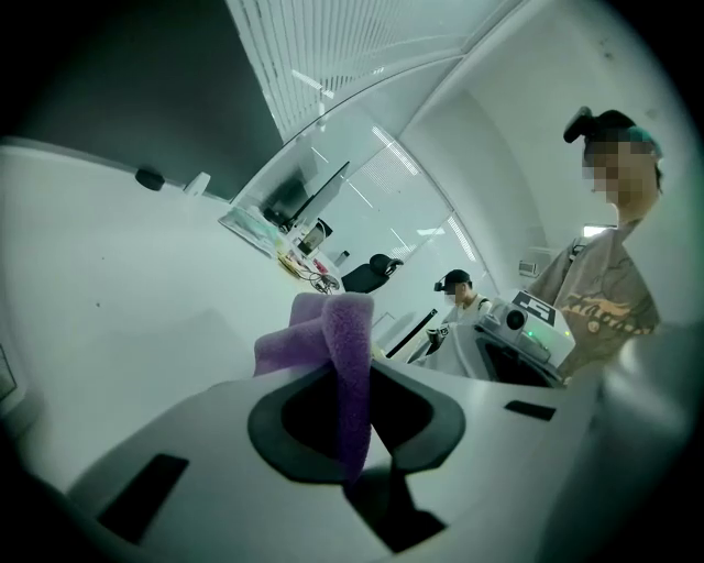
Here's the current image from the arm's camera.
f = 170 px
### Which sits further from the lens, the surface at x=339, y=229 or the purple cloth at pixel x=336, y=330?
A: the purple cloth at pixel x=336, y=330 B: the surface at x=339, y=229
B

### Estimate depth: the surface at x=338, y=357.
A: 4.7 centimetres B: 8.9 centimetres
B

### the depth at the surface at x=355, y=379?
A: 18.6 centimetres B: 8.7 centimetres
B

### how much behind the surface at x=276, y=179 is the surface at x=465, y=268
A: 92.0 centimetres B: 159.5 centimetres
B

